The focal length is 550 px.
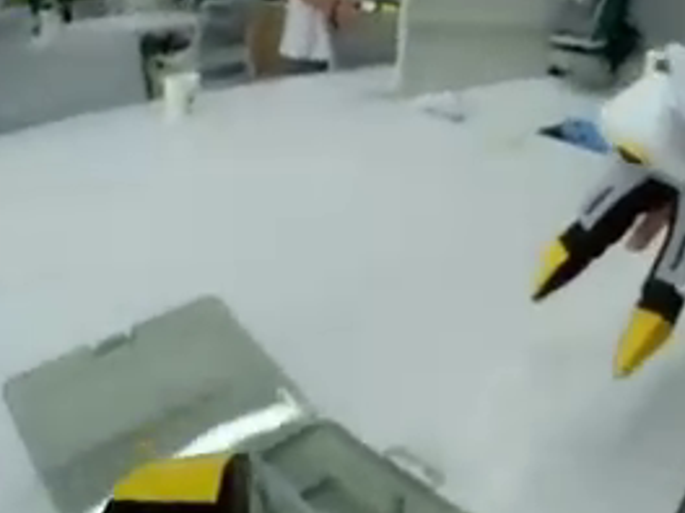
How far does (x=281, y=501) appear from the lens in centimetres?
27.0

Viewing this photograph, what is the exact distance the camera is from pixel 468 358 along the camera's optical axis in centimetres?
43.0

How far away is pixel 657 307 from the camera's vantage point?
0.299 m

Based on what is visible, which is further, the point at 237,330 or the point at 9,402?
the point at 237,330

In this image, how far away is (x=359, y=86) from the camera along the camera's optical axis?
1.347m

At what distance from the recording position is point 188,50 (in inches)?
105.74

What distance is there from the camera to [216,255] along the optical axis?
0.577 m

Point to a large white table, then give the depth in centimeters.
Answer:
[110, 247], 58.2 centimeters

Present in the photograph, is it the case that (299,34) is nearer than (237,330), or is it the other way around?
(237,330)

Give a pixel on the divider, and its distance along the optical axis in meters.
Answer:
[297,498], 0.255 meters

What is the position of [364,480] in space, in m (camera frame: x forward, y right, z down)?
(0.296, 0.008, 0.127)

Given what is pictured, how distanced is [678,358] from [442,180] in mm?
451

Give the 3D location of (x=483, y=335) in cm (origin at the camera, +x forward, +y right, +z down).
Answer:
(45.9, 11.9, 6.9)

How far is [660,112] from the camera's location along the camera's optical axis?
0.863ft

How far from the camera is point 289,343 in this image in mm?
448

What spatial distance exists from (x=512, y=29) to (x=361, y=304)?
1242mm

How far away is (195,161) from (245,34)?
2345 mm

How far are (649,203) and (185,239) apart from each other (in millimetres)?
473

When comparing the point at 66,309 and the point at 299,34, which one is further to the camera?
the point at 299,34
